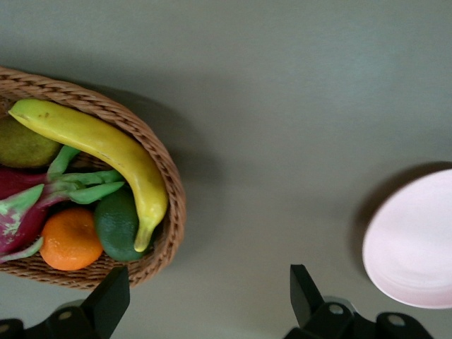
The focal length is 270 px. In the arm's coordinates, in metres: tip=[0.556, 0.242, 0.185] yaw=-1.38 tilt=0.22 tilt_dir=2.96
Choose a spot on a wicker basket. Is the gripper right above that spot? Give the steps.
Wicker basket: pixel (18, 85)
Going straight down, the gripper lands at: (229, 171)
Gap right in the picture: about -0.198 m
Gap up in the picture: about 0.107 m
Picture right, in the arm's axes = (cos(yaw), sin(yaw)) = (cos(-1.38), sin(-1.38)) = (0.190, -0.982)
Picture up, in the arm's axes = (-sin(yaw), cos(yaw)) = (0.982, 0.190)
Move = gap right * picture right + gap up * picture up = -0.198 * (0.190, -0.982) + 0.107 * (0.982, 0.190) = (0.067, 0.215) m
Goal = tip + move = (0.556, 0.242) + (0.067, 0.215) = (0.623, 0.457) m
Distance to move = sqrt(0.067^2 + 0.215^2) = 0.225 m
Lined up (within 0.02 m)? 0.225 >= 0.02, so no
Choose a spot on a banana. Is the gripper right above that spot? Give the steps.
Banana: pixel (61, 123)
Going straight down, the gripper lands at: (229, 171)
Gap right in the picture: about -0.162 m
Gap up in the picture: about 0.069 m
Picture right, in the arm's axes = (cos(yaw), sin(yaw)) = (cos(-1.38), sin(-1.38)) = (0.190, -0.982)
Picture up, in the arm's axes = (-sin(yaw), cos(yaw)) = (0.982, 0.190)
Move = gap right * picture right + gap up * picture up = -0.162 * (0.190, -0.982) + 0.069 * (0.982, 0.190) = (0.037, 0.172) m
Goal = tip + move = (0.556, 0.242) + (0.037, 0.172) = (0.593, 0.414) m
Distance to move = sqrt(0.037^2 + 0.172^2) = 0.176 m
Lined up (within 0.02 m)? 0.176 >= 0.02, so no
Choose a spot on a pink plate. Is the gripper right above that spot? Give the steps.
Pink plate: pixel (407, 247)
Going straight down, the gripper lands at: (229, 171)
Gap right in the picture: about 0.231 m
Gap up in the picture: about -0.102 m
Picture right, in the arm's axes = (cos(yaw), sin(yaw)) = (cos(-1.38), sin(-1.38)) = (0.190, -0.982)
Picture up, in the arm's axes = (-sin(yaw), cos(yaw)) = (0.982, 0.190)
Move = gap right * picture right + gap up * picture up = 0.231 * (0.190, -0.982) + (-0.102) * (0.982, 0.190) = (-0.056, -0.246) m
Goal = tip + move = (0.556, 0.242) + (-0.056, -0.246) = (0.500, -0.004) m
Distance to move = sqrt((-0.056)^2 + (-0.246)^2) = 0.252 m
Lined up (within 0.02 m)? 0.252 >= 0.02, so no
